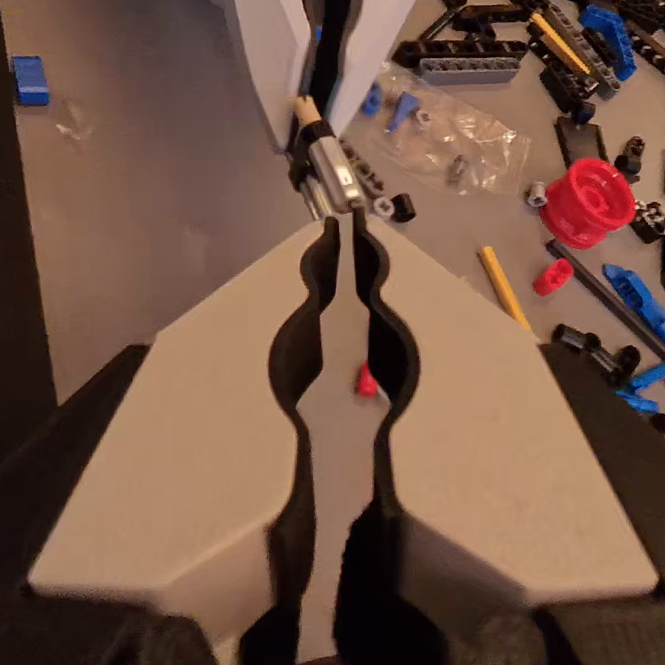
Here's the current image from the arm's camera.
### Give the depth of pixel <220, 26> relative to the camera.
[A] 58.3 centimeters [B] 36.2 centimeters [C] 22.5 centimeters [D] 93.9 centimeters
C

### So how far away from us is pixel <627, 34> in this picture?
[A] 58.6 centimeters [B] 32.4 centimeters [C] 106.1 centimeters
B

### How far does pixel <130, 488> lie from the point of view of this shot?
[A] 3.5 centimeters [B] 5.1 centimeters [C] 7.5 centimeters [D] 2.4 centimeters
C

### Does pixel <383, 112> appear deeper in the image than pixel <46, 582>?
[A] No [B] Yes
B

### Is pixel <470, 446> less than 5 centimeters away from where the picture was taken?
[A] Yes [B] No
B

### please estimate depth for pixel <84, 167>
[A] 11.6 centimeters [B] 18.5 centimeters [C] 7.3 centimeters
B

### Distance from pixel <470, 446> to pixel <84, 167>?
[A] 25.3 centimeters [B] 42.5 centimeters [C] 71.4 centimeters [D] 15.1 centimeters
D

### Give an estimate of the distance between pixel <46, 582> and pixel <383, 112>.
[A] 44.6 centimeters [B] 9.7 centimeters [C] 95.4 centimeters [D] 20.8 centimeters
D

